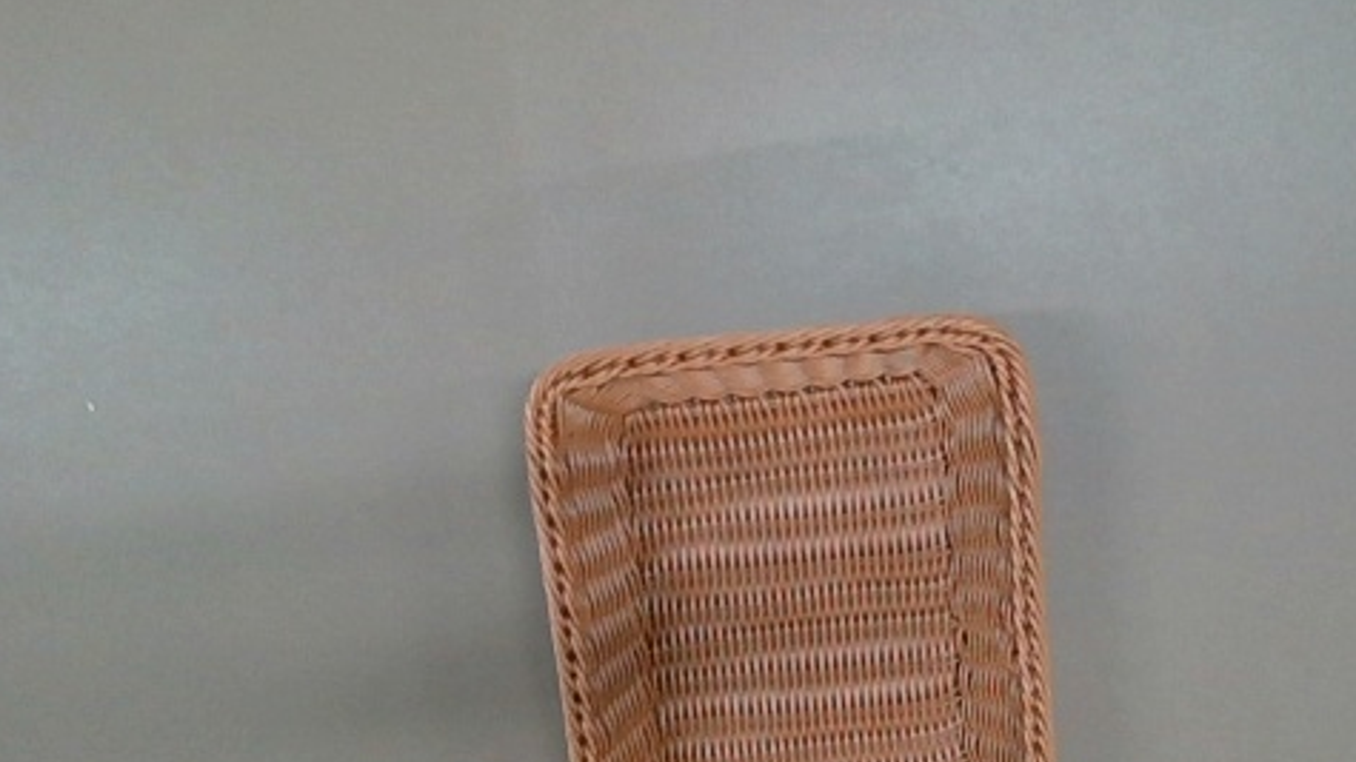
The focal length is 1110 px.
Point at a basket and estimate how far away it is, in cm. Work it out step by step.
Location: (786, 520)
Edges: (562, 679), (1042, 632)
Size in pixels = √((1042 − 562)² + (679 − 632)²) = 482 px
True size ≈ 24.0 cm
Distance from the camera = focal length × true size ÷ size in pixels = 1110 × 24.0 ÷ 482 = 55.3 cm
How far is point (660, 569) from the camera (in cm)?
60.1
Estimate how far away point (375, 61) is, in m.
0.559
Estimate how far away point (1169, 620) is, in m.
0.608
